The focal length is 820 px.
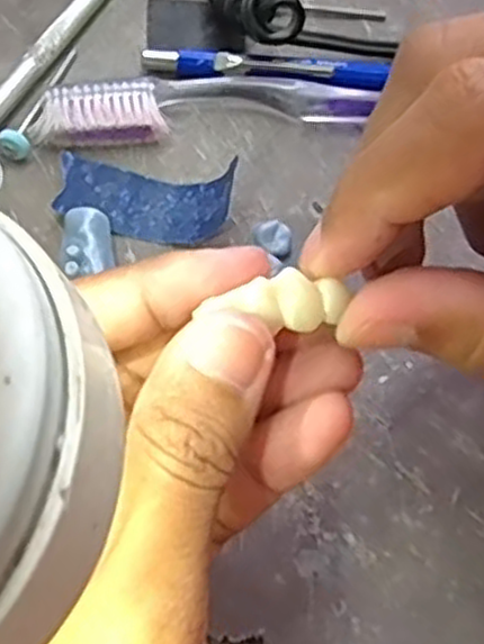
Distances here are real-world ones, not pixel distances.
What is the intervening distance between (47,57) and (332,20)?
101 millimetres

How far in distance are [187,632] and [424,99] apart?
92 mm

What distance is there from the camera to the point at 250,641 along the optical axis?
0.199 metres

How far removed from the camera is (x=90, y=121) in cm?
23.4

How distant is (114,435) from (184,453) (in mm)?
50

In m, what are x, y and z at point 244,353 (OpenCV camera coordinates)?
(0.000, 0.005, 0.149)

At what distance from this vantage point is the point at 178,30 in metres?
0.266

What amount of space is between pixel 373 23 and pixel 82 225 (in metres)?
0.133

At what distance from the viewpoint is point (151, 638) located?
12.9cm

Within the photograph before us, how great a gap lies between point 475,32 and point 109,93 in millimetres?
127

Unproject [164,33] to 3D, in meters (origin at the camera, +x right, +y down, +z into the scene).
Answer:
(-0.025, -0.097, 0.265)

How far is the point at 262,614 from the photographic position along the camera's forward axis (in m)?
0.203

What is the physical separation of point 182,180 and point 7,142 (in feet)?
0.176

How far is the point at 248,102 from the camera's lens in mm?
258

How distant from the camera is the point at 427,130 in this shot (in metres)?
0.135

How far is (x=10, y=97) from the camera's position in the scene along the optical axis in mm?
237

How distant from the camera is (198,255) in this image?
0.511ft

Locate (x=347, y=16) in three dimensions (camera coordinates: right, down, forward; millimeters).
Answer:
(37, -107, 281)
